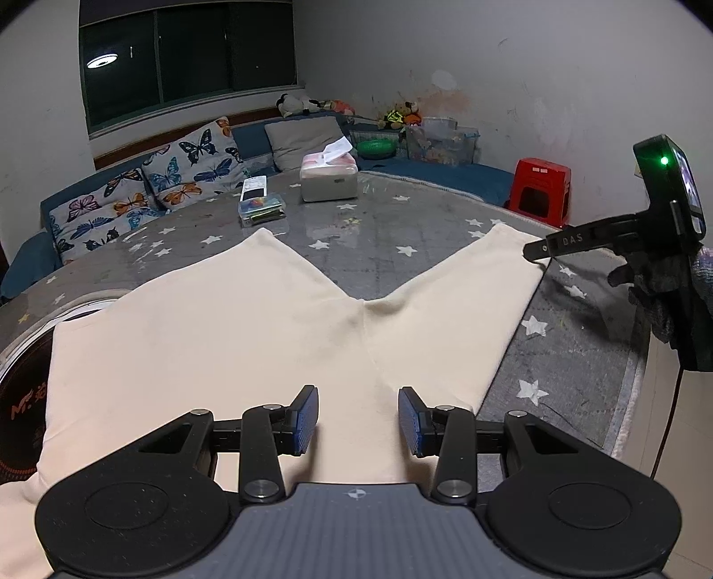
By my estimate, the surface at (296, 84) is 267.5 centimetres from the camera.
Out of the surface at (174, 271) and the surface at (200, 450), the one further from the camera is the surface at (174, 271).
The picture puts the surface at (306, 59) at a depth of 246.0 centimetres.
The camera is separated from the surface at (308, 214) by 44.2 centimetres.
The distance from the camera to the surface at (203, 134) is 162.7 centimetres.
